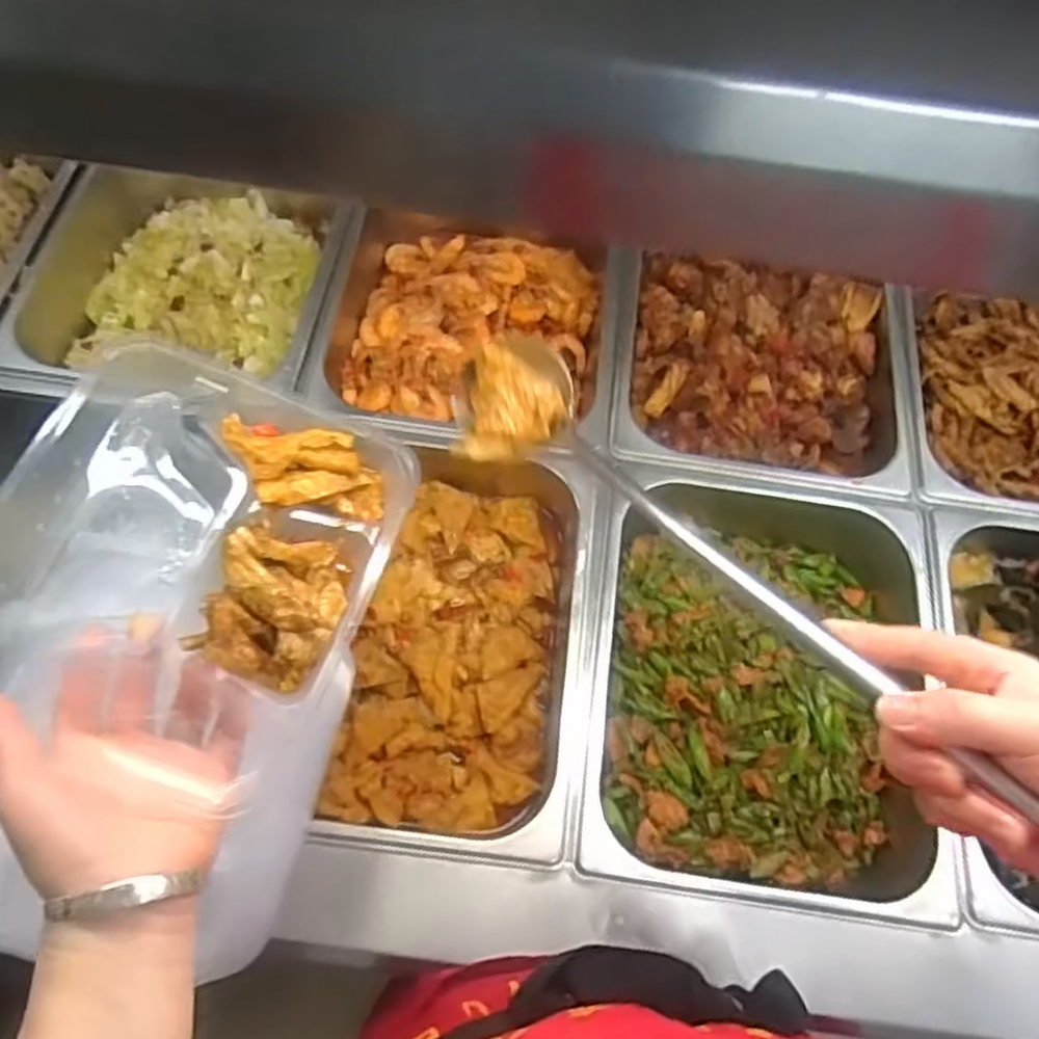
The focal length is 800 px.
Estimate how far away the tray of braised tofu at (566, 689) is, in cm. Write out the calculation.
Edge pixels: (509, 466), (442, 854)
Real size ≈ 31.2 cm
Size in pixels = √((509 − 442)² + (854 − 466)²) = 394 px
Distance from the camera = focal length × real size ÷ size in pixels = 800 × 31.2 ÷ 394 = 63.4 cm
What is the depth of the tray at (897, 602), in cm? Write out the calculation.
Edge pixels: (774, 489), (777, 906)
Real size ≈ 33.3 cm
Size in pixels = √((777 − 774)² + (906 − 489)²) = 417 px
Distance from the camera = focal length × real size ÷ size in pixels = 800 × 33.3 ÷ 417 = 63.9 cm
